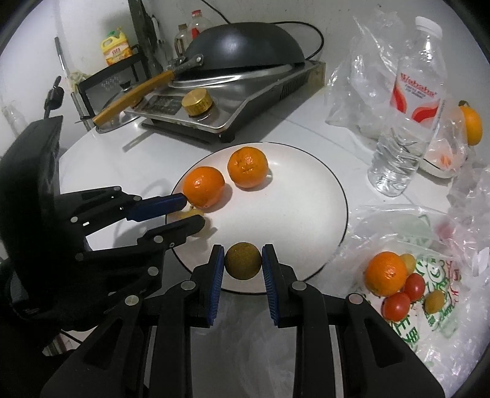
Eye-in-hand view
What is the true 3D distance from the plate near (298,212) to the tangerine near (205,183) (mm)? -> 98 millimeters
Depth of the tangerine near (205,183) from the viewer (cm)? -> 17.7 centimeters
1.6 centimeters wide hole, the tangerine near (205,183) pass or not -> no
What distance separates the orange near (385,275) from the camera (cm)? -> 10.9 centimeters
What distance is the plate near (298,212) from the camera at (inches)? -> 7.4 inches
